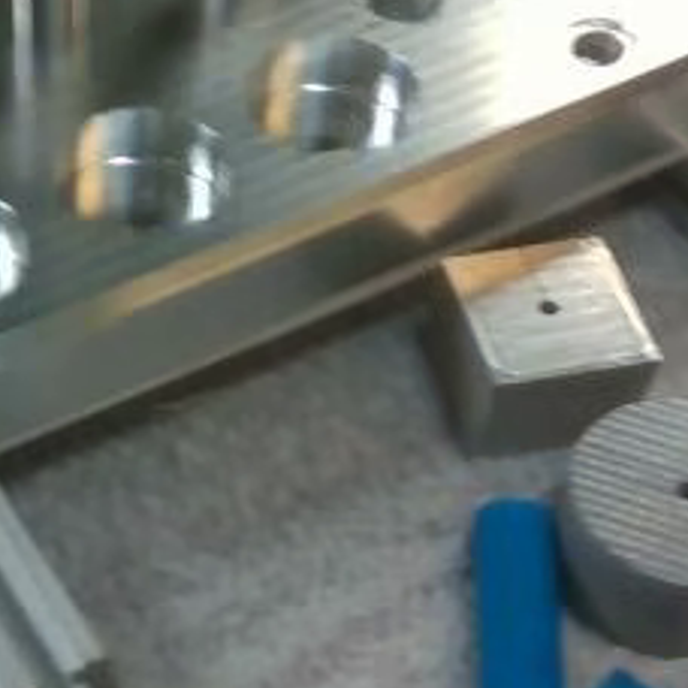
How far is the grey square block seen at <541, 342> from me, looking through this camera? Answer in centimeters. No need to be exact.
42 cm
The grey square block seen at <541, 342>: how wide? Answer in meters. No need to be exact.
0.05 m
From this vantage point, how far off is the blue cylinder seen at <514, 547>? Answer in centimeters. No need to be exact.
40 cm
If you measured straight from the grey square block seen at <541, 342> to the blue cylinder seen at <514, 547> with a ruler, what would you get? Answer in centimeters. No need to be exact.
5 cm
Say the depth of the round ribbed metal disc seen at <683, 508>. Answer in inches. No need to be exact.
15 in
